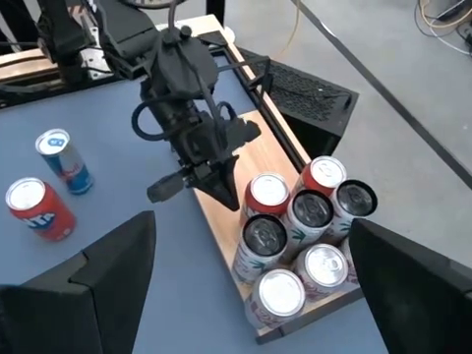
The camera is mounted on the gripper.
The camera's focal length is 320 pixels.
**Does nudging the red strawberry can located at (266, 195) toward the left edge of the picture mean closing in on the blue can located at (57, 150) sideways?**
Yes.

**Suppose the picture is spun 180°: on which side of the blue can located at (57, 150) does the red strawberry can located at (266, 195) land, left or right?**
Left.

